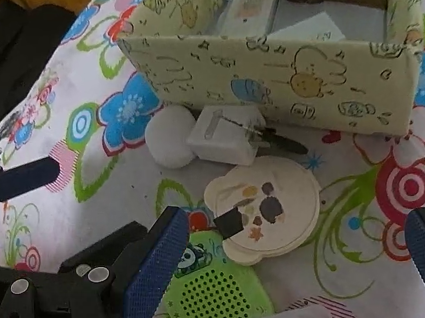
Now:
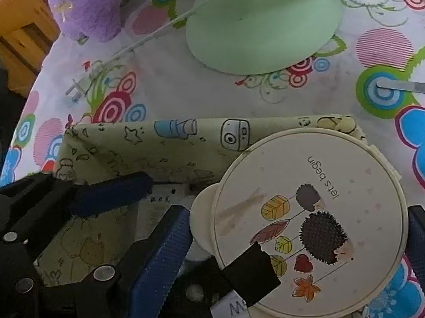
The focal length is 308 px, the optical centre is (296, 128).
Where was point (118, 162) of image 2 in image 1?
out of view
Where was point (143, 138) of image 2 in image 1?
out of view
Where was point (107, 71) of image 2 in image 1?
out of view
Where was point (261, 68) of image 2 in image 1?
out of view
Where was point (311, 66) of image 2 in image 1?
out of view
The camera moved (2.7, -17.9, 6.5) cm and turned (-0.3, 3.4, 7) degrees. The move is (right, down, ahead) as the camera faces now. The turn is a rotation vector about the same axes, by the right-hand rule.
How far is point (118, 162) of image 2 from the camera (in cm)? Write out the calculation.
Match in image 1: out of view, so can't triangulate
Depth ~ 19.8 cm
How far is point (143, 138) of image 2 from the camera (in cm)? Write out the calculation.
Match in image 1: out of view, so can't triangulate
Depth ~ 16.3 cm
